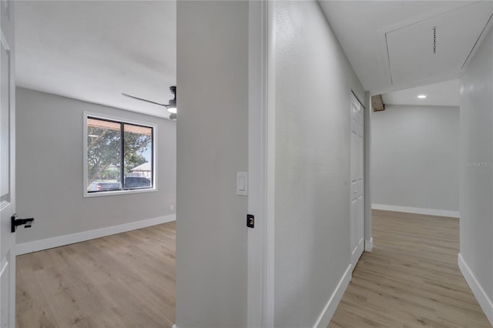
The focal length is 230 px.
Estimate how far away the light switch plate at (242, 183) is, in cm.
115.9
